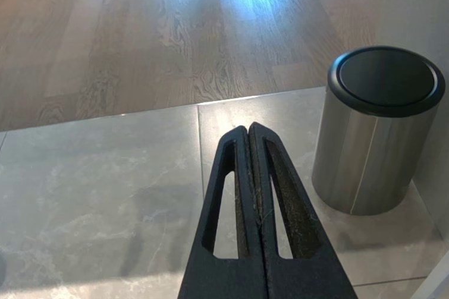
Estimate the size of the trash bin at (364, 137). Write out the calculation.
True size ≈ 35.6 cm
Endpoints: (338, 210), (398, 48)
Apparent size = sqrt((398 - 338)^2 + (210 - 48)^2) = 173 px
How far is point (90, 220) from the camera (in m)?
0.907
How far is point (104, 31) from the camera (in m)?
1.440
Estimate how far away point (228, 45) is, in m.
1.298
